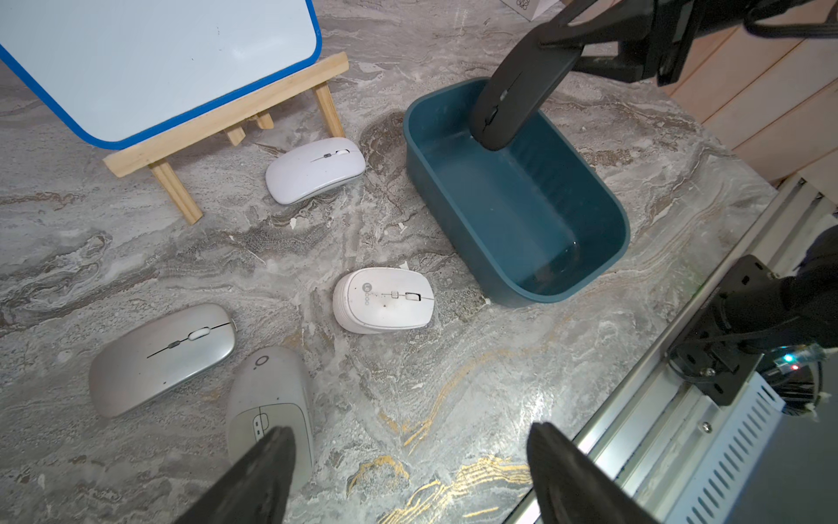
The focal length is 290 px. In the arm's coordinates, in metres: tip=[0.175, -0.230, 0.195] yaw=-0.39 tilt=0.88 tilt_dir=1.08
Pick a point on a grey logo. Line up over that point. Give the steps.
Grey logo: at (368, 287)
Spot straight below the gripper: (386, 412)
Offset right in the picture: about -0.022 m
Offset up in the picture: about 0.098 m
Picture right, in the arm's axes = (cos(yaw), sin(yaw)) = (cos(-0.39), sin(-0.39)) = (0.925, -0.380)
Picture up, in the arm's axes = (-sin(yaw), cos(yaw)) = (0.380, 0.925)
Move = offset right * picture right + offset up * picture up = -0.022 * (0.925, -0.380) + 0.098 * (0.380, 0.925) = (0.017, 0.099) m
New position = tip + move = (0.175, -0.230) + (0.017, 0.099) = (0.192, -0.131) m
Distance to move = sqrt(0.017^2 + 0.099^2) = 0.100 m
Already lined up (within 0.02 m)? 0.100 >= 0.02, so no
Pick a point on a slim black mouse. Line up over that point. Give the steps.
Slim black mouse: at (512, 99)
Spot straight below the gripper: (386, 412)
Offset right in the picture: about 0.098 m
Offset up in the picture: about 0.239 m
Picture right, in the arm's axes = (cos(yaw), sin(yaw)) = (cos(-0.39), sin(-0.39)) = (0.925, -0.380)
Picture up, in the arm's axes = (-sin(yaw), cos(yaw)) = (0.380, 0.925)
Move = offset right * picture right + offset up * picture up = 0.098 * (0.925, -0.380) + 0.239 * (0.380, 0.925) = (0.181, 0.184) m
New position = tip + move = (0.175, -0.230) + (0.181, 0.184) = (0.356, -0.046) m
Distance to move = sqrt(0.181^2 + 0.184^2) = 0.258 m
Already lined up (within 0.02 m)? 0.258 >= 0.02, so no
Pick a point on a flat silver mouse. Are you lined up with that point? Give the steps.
Flat silver mouse: at (163, 358)
Spot straight below the gripper: (386, 412)
Offset right in the picture: about -0.184 m
Offset up in the picture: about 0.039 m
Picture right, in the arm's axes = (cos(yaw), sin(yaw)) = (cos(-0.39), sin(-0.39)) = (0.925, -0.380)
Picture up, in the arm's axes = (-sin(yaw), cos(yaw)) = (0.380, 0.925)
Move = offset right * picture right + offset up * picture up = -0.184 * (0.925, -0.380) + 0.039 * (0.380, 0.925) = (-0.155, 0.106) m
New position = tip + move = (0.175, -0.230) + (-0.155, 0.106) = (0.020, -0.124) m
Distance to move = sqrt((-0.155)^2 + 0.106^2) = 0.188 m
Lined up (within 0.02 m)? 0.188 >= 0.02, so no
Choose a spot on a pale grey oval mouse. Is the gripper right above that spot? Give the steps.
Pale grey oval mouse: at (267, 398)
Spot straight below the gripper: (386, 412)
Offset right in the picture: about -0.092 m
Offset up in the picture: about 0.011 m
Picture right, in the arm's axes = (cos(yaw), sin(yaw)) = (cos(-0.39), sin(-0.39)) = (0.925, -0.380)
Picture up, in the arm's axes = (-sin(yaw), cos(yaw)) = (0.380, 0.925)
Move = offset right * picture right + offset up * picture up = -0.092 * (0.925, -0.380) + 0.011 * (0.380, 0.925) = (-0.081, 0.045) m
New position = tip + move = (0.175, -0.230) + (-0.081, 0.045) = (0.094, -0.185) m
Distance to move = sqrt((-0.081)^2 + 0.045^2) = 0.093 m
Lined up (within 0.02 m)? 0.093 >= 0.02, so no
